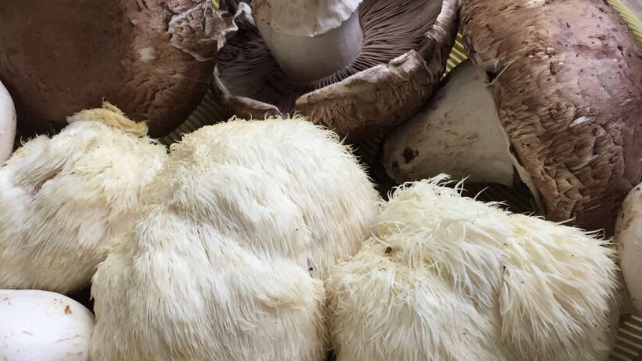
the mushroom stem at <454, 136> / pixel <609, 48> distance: 2.5 inches.
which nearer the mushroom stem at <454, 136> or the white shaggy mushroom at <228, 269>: The white shaggy mushroom.
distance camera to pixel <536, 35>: 10.7 inches.
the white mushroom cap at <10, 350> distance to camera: 10.2 inches.
